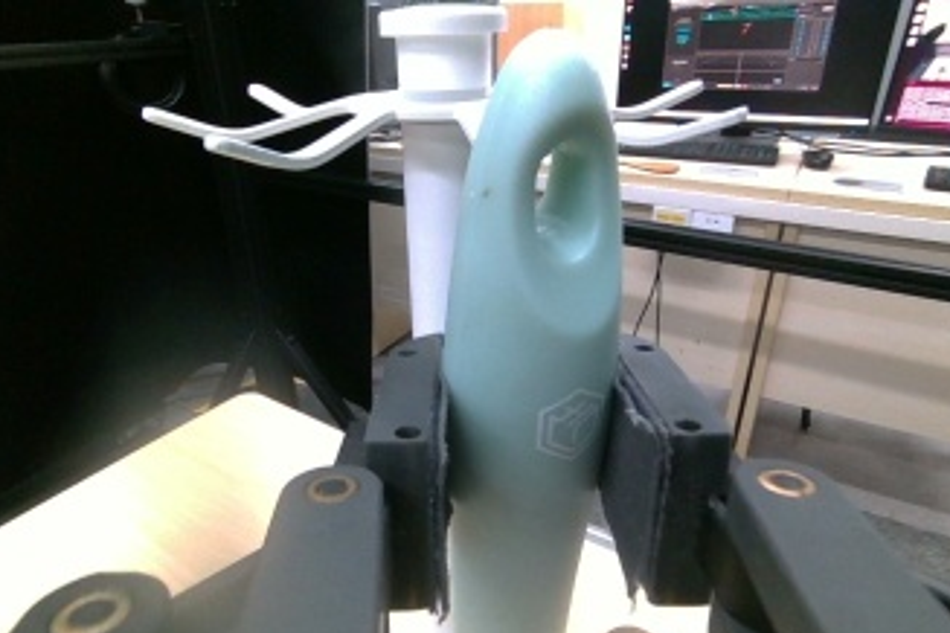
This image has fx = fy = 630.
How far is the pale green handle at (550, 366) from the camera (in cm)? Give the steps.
Physical size ≈ 2.4 cm
Edge pixels: (446, 358), (614, 371)
Size in pixels = √((614 − 446)² + (371 − 358)²) = 169 px
Depth = focal length × physical size ÷ size in pixels = 630 × 2.4 ÷ 169 = 8.9 cm
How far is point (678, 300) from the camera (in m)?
1.45
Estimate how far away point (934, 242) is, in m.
1.13
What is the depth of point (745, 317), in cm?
138.8
